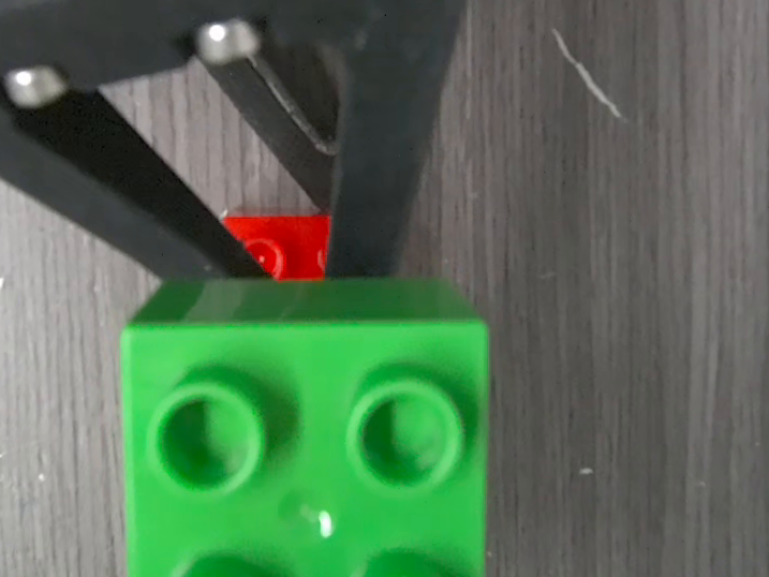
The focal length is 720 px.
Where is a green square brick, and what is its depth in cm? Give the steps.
Pixel: (302, 398)
Opposite edges: (125, 490), (485, 484)
Size in pixels = √((485 − 125)² + (490 − 484)²) = 360 px
Actual size ≈ 3.2 cm
Distance = focal length × actual size ÷ size in pixels = 720 × 3.2 ÷ 360 = 6.4 cm
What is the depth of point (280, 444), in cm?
6.3
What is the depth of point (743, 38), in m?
0.159
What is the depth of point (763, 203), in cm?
16.1
